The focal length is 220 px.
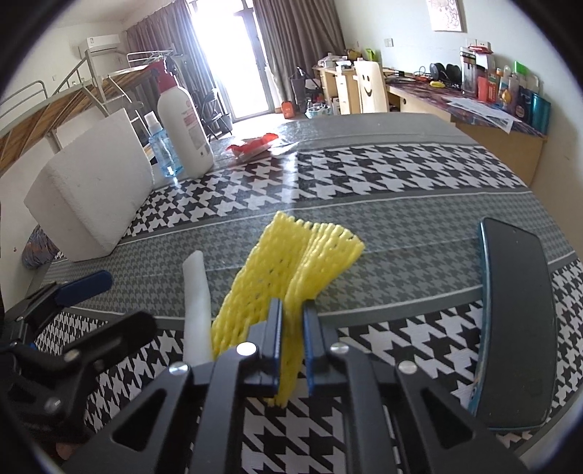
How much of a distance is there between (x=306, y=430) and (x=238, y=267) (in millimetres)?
122

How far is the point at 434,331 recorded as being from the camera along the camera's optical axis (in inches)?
4.09

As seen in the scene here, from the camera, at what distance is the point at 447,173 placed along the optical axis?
0.198 metres

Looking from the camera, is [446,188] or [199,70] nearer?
[446,188]

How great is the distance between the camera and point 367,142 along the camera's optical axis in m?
0.271

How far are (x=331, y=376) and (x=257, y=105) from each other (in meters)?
3.884

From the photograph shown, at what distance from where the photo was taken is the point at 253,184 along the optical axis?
0.808ft

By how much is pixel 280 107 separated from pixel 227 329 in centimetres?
371.3

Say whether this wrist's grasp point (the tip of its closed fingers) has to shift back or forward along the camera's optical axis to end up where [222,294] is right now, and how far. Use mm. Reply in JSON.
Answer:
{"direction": "forward", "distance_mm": 24}

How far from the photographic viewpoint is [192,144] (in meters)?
0.263

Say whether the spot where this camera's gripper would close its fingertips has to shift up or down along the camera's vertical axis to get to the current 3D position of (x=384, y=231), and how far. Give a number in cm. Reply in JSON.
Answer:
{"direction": "up", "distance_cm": 4.9}

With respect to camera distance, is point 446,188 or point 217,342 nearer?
point 217,342

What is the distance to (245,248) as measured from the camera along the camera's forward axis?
17.9cm

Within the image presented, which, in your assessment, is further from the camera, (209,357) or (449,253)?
(449,253)

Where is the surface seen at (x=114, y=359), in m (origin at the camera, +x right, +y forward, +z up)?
(-0.075, 0.063, -0.047)

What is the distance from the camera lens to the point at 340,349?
76 mm

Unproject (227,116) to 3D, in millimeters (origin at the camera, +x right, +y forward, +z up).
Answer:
(-936, 2734, 1904)

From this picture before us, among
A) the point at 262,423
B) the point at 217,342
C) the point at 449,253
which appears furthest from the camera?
the point at 449,253

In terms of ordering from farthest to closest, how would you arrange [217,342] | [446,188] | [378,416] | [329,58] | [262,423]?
[329,58]
[446,188]
[217,342]
[262,423]
[378,416]

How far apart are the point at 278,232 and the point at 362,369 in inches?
3.69

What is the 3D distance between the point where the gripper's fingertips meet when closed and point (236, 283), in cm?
3.8

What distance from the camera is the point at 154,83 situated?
93.15 inches

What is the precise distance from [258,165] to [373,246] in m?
0.193

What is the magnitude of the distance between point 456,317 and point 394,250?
66mm

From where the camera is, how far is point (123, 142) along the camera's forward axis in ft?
0.769

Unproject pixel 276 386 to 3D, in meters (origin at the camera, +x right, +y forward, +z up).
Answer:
(-0.005, 0.065, -0.046)

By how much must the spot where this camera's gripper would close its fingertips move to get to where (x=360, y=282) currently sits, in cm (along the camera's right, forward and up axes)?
(4.3, 0.9, 1.5)
